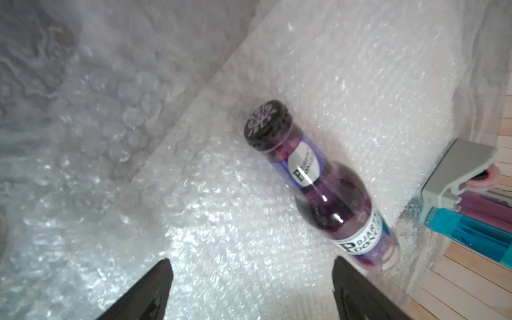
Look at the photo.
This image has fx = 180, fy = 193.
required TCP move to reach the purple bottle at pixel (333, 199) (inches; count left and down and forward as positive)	(-2.2, -0.4, +1.5)
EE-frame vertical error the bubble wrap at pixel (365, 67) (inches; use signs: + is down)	-3.5
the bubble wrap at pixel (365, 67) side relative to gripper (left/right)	right
